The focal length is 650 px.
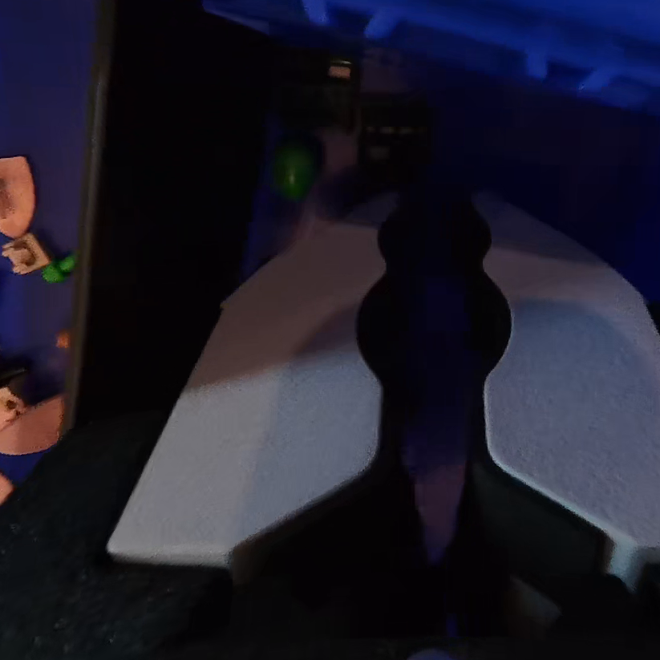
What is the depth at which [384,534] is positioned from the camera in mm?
79

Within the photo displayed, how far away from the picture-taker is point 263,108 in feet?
0.433

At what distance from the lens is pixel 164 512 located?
74mm

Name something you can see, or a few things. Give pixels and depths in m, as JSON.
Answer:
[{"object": "blue bin", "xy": [578, 7], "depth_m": 0.044}]

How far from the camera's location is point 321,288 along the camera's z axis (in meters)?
0.100

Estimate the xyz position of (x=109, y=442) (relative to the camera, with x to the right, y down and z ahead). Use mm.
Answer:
(-24, 12, 82)

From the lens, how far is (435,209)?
0.477ft

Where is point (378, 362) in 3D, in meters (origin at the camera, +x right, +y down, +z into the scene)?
(0.008, 0.004, 0.097)

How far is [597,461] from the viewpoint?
70 mm

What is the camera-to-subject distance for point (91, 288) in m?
0.086

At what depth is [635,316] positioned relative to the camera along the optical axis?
8.7 centimetres
